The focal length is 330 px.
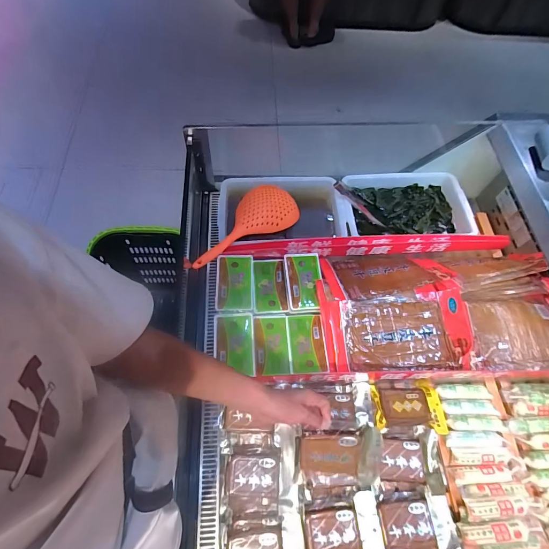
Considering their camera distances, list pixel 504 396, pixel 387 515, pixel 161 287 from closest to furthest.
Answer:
pixel 387 515
pixel 504 396
pixel 161 287

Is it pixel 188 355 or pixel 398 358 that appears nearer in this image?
pixel 188 355

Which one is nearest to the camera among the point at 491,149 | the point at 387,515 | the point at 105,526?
the point at 105,526

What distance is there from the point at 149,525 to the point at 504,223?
1.141m

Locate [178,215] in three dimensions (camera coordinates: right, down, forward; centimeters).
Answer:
(-63.5, -39.1, 220.3)

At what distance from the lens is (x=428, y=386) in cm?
79.6

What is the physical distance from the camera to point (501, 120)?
880 mm

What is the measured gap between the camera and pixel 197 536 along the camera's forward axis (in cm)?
62.9

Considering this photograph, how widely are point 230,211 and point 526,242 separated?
33.23 inches

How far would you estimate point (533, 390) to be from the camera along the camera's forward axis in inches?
30.73

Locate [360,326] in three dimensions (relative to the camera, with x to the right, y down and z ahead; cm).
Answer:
(19.9, 11.9, 77.2)

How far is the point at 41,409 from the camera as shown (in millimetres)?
239

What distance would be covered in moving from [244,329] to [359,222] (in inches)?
18.18

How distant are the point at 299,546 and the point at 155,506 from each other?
0.375 m

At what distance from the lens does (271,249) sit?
0.842 meters

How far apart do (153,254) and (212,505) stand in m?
0.927

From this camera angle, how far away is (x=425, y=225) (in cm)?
95.6

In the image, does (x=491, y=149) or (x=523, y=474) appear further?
(x=491, y=149)

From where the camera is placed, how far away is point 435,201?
1.012m

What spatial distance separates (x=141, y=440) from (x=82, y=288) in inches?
9.06

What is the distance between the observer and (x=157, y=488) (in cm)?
40.9

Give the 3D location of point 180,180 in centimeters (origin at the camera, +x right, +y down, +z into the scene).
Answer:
(-55.9, -55.9, 198.6)

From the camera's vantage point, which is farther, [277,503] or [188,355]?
[277,503]
